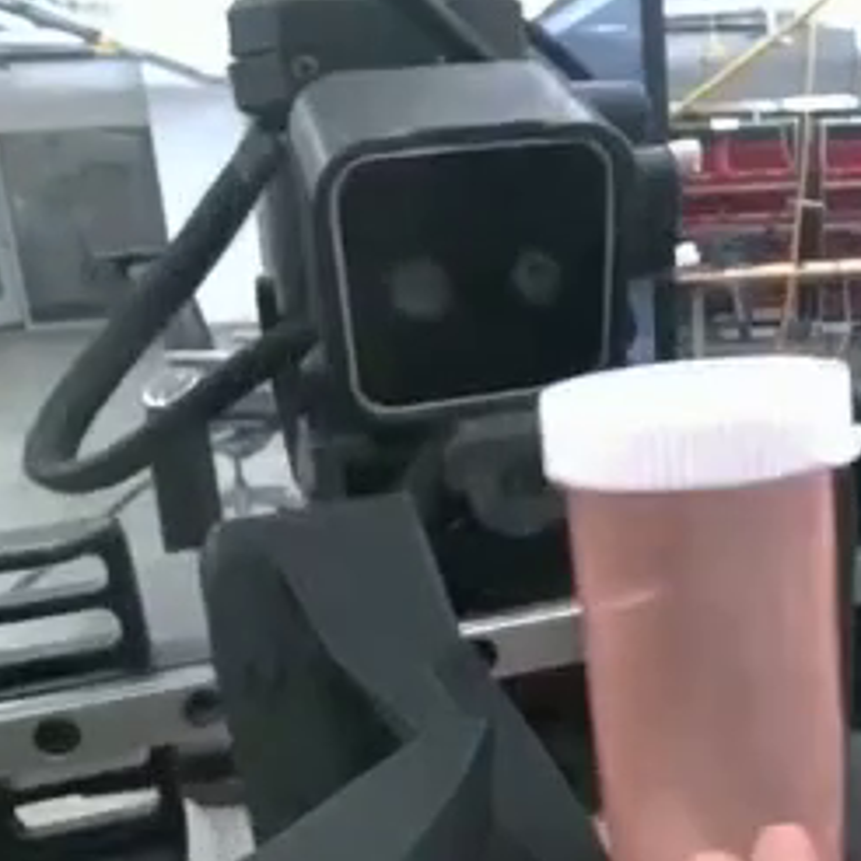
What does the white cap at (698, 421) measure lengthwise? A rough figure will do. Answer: I'd put the white cap at (698, 421) at 3 cm.
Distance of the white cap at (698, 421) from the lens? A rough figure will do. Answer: Somewhere near 10 cm.
